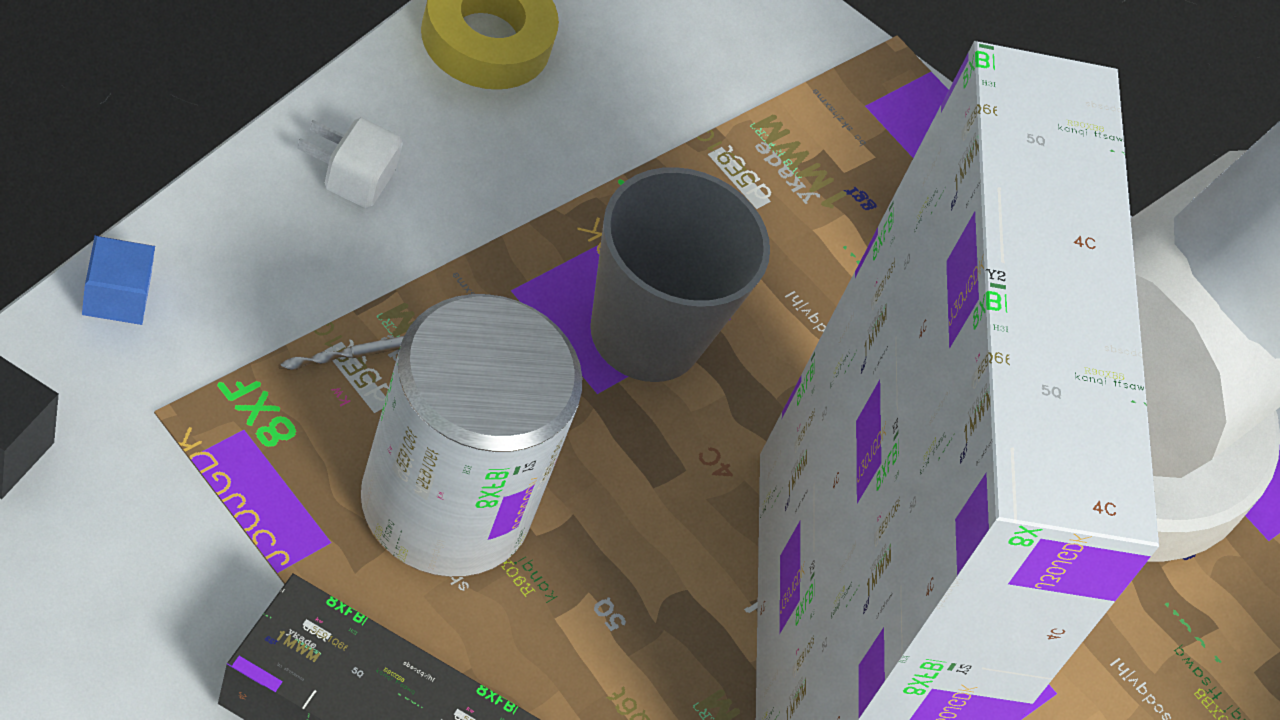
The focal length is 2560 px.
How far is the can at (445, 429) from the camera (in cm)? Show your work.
True span ~ 7.2 cm
Opposite edges: (382, 411), (555, 460)
Span in the image = sqrt((555 - 382)**2 + (460 - 411)**2) = 180 px
Distance = focal length * true span / span in the image = 2560 * 7.2 / 180 = 102.4 cm
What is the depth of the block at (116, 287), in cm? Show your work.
True span ~ 3.4 cm
Opposite edges: (111, 319), (124, 241)
Span in the image = sqrt((124 - 111)**2 + (319 - 241)**2) = 79 px
Distance = focal length * true span / span in the image = 2560 * 3.4 / 79 = 110.2 cm
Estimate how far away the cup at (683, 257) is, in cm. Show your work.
True span ~ 9.5 cm
Opposite edges: (668, 379), (695, 170)
Span in the image = sqrt((695 - 668)**2 + (379 - 170)**2) = 211 px
Distance = focal length * true span / span in the image = 2560 * 9.5 / 211 = 115.3 cm
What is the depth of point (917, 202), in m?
0.960
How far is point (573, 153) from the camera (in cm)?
122.6
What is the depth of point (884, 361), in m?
0.969
